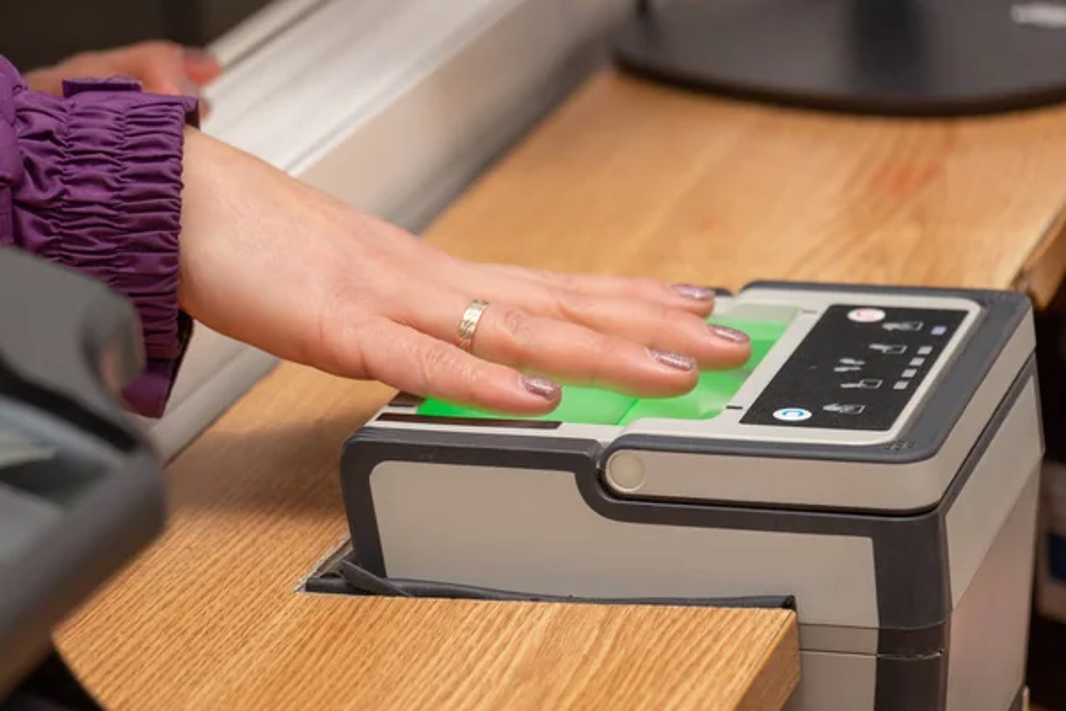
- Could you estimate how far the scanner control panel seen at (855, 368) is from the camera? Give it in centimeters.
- ~78.1 cm
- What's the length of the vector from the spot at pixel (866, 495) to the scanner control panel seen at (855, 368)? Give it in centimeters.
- ~6.7 cm
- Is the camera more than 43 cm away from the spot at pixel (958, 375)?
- yes
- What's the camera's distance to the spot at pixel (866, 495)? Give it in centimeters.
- ~72.4 cm
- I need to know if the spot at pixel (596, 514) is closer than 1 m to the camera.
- yes
